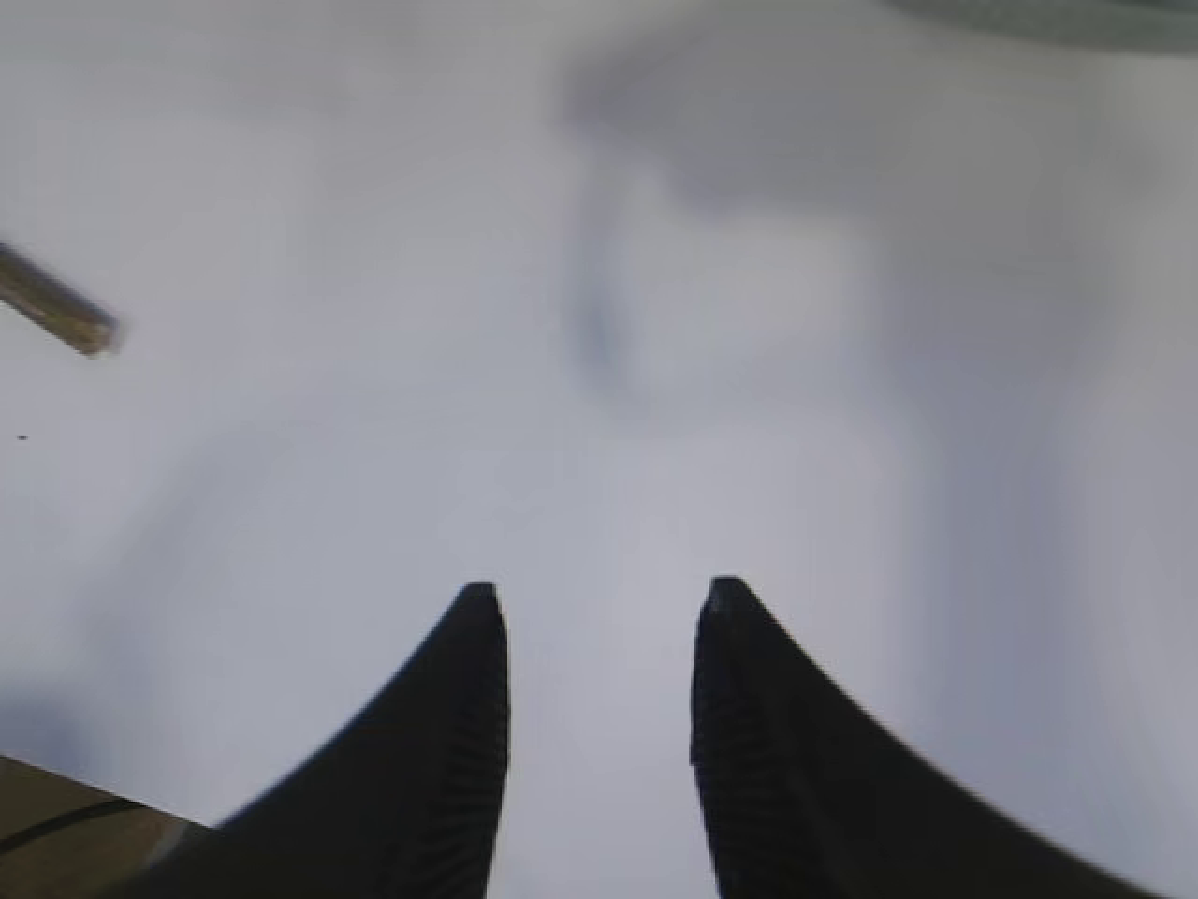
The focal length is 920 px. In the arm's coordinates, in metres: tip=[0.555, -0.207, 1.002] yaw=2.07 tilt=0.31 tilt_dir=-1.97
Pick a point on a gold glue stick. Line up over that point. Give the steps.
Gold glue stick: pixel (57, 309)
Where the gripper would land: (699, 379)
Error right in the picture ≈ -0.242 m
Error up in the picture ≈ 0.022 m
Picture right, in the arm's axes = (cos(yaw), sin(yaw)) = (cos(2.07), sin(2.07)) = (-0.479, 0.878)
Picture up, in the arm's axes = (-sin(yaw), cos(yaw)) = (-0.878, -0.479)
Move = error right · picture right + error up · picture up = -0.242 · (-0.479, 0.878) + 0.022 · (-0.878, -0.479) = (0.097, -0.223) m
Goal = tip + move = (0.555, -0.207) + (0.097, -0.223) = (0.652, -0.430) m
Distance to move = √(0.097² + (-0.223)²) = 0.243 m
Lined up to begin with (within 0.02 m)? 0.243 ≥ 0.02, so no
